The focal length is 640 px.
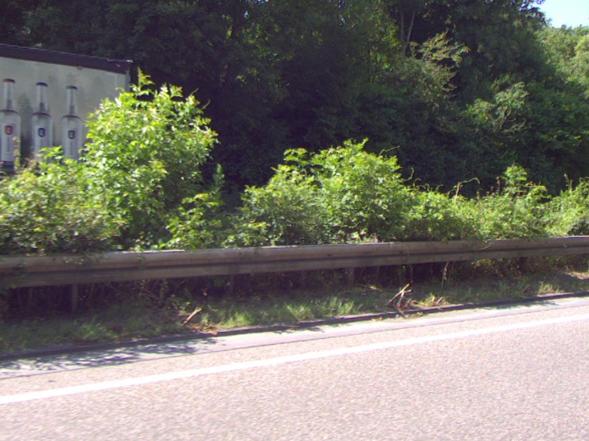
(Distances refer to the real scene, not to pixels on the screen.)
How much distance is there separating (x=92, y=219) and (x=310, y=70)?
27.1m

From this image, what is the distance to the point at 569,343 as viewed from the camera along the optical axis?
696 cm

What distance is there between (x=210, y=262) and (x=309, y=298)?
4.66 feet

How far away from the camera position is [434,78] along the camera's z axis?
119 feet

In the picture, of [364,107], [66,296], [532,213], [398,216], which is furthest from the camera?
[364,107]

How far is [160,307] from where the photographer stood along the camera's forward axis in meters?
6.79

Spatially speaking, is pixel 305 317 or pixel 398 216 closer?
pixel 305 317

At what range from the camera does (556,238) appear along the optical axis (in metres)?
11.9

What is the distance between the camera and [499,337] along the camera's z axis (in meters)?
7.15

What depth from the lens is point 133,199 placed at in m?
7.22

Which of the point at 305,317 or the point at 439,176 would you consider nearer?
the point at 305,317

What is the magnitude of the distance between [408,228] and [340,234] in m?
1.07

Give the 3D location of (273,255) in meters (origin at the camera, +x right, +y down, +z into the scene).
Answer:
(-0.28, 0.40, 7.89)

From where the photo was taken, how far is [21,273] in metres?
5.94

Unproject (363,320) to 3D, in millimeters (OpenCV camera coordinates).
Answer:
(759, 1103, 7651)

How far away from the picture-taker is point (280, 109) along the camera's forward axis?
33.3m

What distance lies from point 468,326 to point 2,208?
5.19 meters

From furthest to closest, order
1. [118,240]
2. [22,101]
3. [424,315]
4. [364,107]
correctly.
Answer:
1. [364,107]
2. [22,101]
3. [424,315]
4. [118,240]

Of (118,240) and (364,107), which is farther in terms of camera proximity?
(364,107)

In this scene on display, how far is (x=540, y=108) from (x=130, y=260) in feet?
127

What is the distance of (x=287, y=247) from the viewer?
7.97 metres

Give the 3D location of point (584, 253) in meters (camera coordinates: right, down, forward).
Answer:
(5.29, 0.57, 12.94)

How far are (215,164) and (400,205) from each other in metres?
2.87
